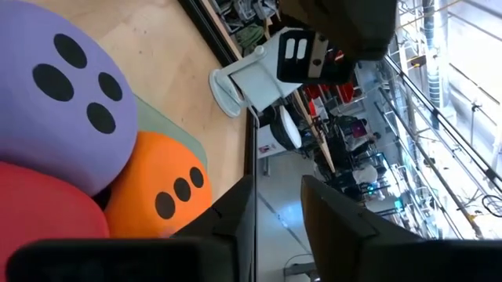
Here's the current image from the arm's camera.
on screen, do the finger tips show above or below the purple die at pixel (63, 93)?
Below
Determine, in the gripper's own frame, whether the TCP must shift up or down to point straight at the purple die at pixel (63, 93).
Up
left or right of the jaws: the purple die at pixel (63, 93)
Left
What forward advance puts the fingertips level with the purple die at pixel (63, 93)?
16 mm
